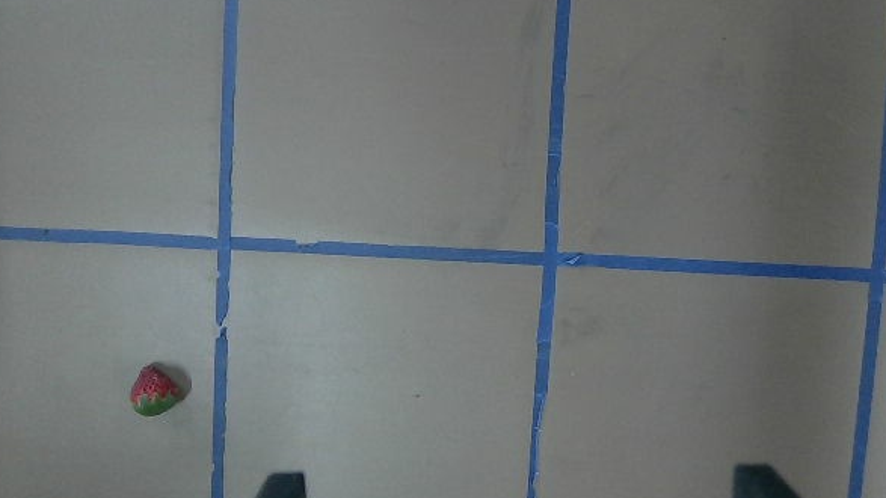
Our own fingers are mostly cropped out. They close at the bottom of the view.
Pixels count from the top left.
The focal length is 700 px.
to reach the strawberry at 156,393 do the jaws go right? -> No
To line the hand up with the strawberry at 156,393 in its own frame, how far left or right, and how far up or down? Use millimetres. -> Left by 241 millimetres; down by 96 millimetres
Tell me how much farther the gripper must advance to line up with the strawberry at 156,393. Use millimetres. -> Roughly 343 millimetres
